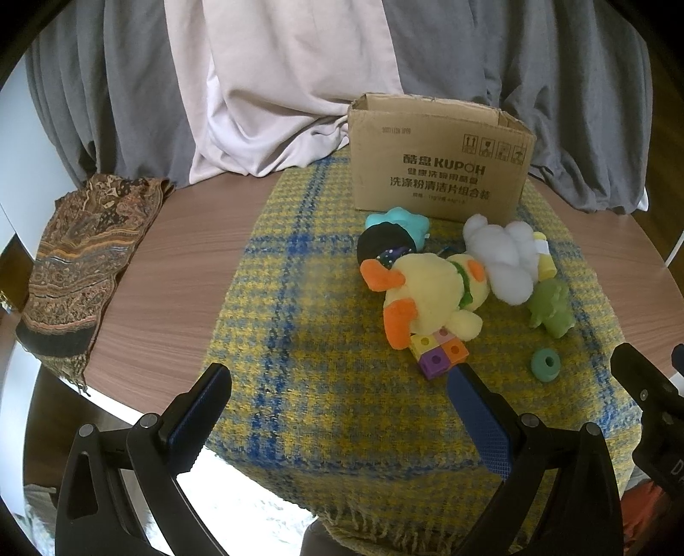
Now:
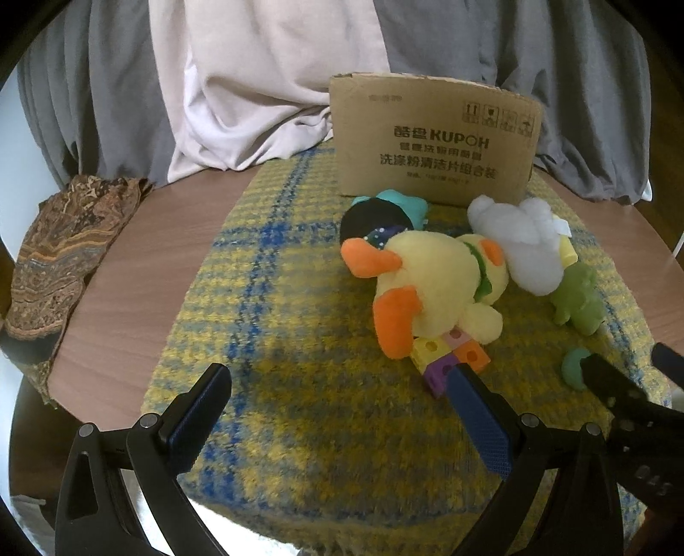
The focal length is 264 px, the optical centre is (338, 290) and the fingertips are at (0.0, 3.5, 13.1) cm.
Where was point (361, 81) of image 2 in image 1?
[375, 114]
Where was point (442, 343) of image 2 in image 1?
[433, 339]
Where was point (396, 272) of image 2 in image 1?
[400, 287]
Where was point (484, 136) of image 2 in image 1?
[481, 164]
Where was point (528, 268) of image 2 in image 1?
[505, 283]
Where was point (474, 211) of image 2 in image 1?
[468, 229]
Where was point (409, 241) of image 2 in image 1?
[410, 263]
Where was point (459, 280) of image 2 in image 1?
[446, 294]
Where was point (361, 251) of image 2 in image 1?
[375, 271]
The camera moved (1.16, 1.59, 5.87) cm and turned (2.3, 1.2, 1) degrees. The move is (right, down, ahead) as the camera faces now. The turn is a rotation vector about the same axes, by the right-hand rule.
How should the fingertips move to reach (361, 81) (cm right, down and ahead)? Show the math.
Same point in image 1: (375, 114)
Lens distortion: too large to triangulate
Estimated depth ≈ 19.9 cm
Right of the camera ≈ 2.2 cm
Down from the camera ≈ -20.6 cm
From the fingertips = (right, down, depth) - fingertips = (2.2, -20.6, 19.9) - (0.0, 3.5, 13.1) = (2.2, -24.1, 6.8) cm
Between the fingers? no
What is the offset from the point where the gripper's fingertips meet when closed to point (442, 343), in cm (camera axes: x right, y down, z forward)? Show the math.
Same point in image 1: (433, 339)
Lens distortion: small
Corrected for the turn = (433, 339) rotated by (-2.3, -1.2, -1) degrees = (428, 348)
Parallax in x = 428 - 442 = -14 px
Pixels from centre = 428 - 338 = 90 px
Depth = (focal length * move right - pixels from centre * move ahead) / parallax = (264 * 1.16 - 90 * 5.87) / (-14) = (306.24 - 528.3) / (-14) = -222.06 / (-14) = 15.9 cm
Right of the camera ≈ 6.7 cm
Down from the camera ≈ 3.5 cm
From the fingertips = (right, down, depth) - fingertips = (6.7, 3.5, 15.9) - (0.0, 3.5, 13.1) = (6.7, 0.0, 2.8) cm
Between the fingers? no
